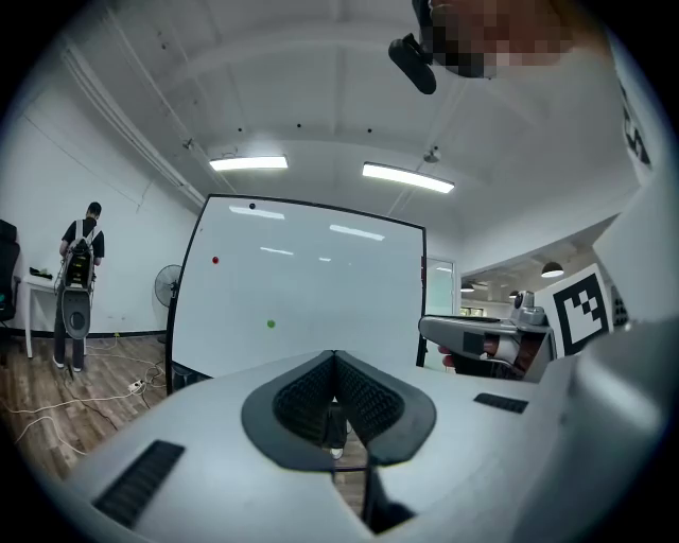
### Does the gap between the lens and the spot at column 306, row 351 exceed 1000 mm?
No

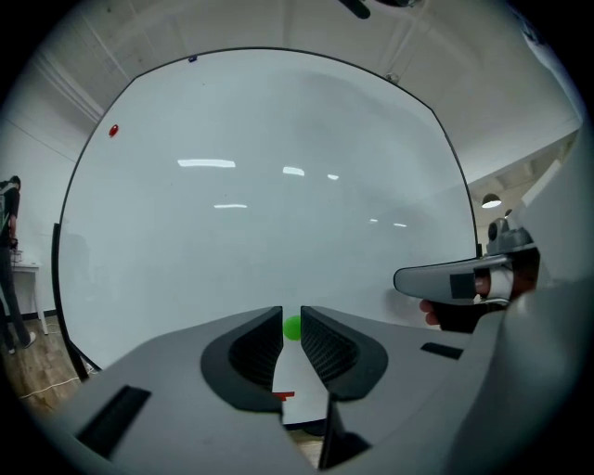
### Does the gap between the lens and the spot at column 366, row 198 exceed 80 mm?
Yes

